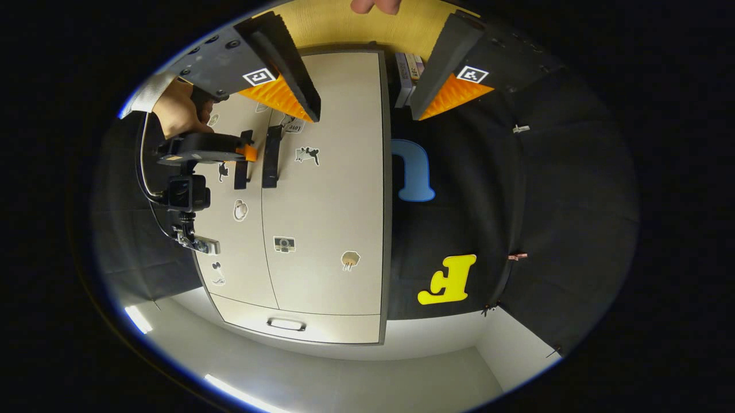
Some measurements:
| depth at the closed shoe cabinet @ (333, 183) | 34.0 centimeters |
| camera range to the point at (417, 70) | 46.4 centimeters |
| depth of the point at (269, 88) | 7.8 centimeters |
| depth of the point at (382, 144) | 34.3 centimeters |
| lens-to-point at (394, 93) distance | 51.3 centimeters |
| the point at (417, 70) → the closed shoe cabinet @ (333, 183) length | 55.2 centimeters |
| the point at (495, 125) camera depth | 65.8 centimeters |
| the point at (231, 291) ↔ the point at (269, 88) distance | 53.2 centimeters |
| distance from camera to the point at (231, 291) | 33.4 centimeters |
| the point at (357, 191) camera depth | 34.3 centimeters |
